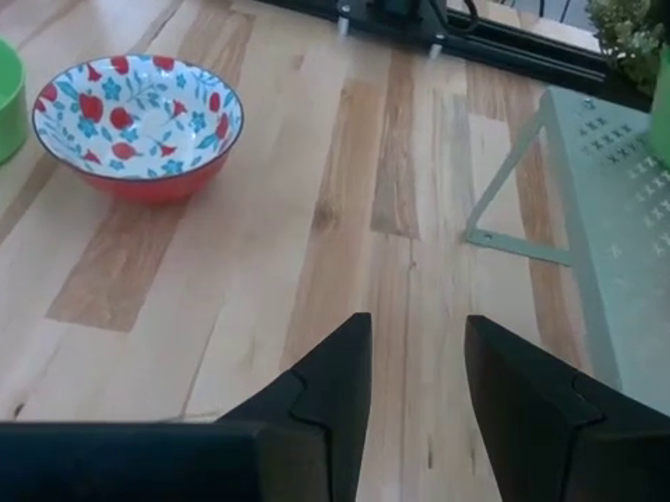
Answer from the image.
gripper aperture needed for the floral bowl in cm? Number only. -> 12.0
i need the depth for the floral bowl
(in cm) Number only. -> 32.7
